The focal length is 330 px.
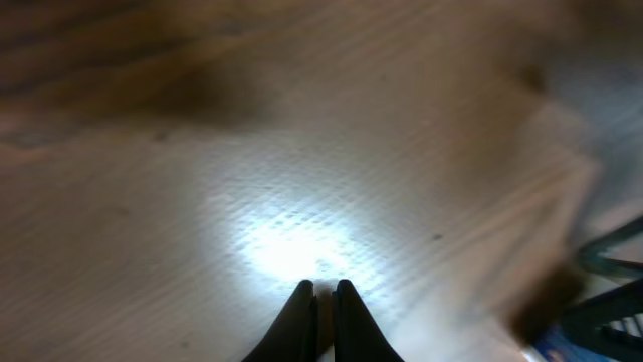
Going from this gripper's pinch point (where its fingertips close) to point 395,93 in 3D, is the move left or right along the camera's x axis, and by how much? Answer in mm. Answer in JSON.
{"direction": "right", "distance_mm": 37}

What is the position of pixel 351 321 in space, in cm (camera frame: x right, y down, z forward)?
(0.6, 2.9, 6.8)

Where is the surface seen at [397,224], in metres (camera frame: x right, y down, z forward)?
(0.042, 0.025, 0.190)

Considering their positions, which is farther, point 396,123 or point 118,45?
point 396,123

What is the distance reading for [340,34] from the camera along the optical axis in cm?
14.9

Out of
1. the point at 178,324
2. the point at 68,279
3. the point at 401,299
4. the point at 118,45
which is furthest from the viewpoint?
the point at 401,299

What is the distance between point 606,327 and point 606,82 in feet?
0.488

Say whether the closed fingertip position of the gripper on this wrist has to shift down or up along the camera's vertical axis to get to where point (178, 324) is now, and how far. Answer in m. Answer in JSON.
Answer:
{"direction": "down", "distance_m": 0.041}

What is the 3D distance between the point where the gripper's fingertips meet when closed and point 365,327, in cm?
3.1

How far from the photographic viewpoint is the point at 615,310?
0.140 metres

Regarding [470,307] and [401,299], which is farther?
[470,307]

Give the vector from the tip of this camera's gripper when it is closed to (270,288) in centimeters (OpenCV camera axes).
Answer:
(-2.8, 2.5, 8.3)

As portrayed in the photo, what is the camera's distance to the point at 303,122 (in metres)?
0.156

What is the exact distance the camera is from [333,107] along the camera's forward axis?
158mm

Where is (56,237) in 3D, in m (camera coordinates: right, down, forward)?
(-0.116, 0.025, 0.140)

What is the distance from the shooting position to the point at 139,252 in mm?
152

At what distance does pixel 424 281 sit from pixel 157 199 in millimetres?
163

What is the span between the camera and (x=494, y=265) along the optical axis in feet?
0.733

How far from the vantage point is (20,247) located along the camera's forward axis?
0.137 metres

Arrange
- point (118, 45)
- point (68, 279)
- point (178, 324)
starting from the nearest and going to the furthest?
point (118, 45) < point (68, 279) < point (178, 324)

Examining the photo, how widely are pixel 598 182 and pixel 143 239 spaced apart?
0.290 meters

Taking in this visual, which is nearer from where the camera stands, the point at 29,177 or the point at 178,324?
the point at 29,177

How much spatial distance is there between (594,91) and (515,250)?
0.372ft

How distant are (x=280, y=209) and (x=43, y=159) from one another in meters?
0.101

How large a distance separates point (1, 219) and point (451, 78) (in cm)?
21.5

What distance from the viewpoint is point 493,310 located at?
23.7cm

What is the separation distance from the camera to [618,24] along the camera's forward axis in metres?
0.193
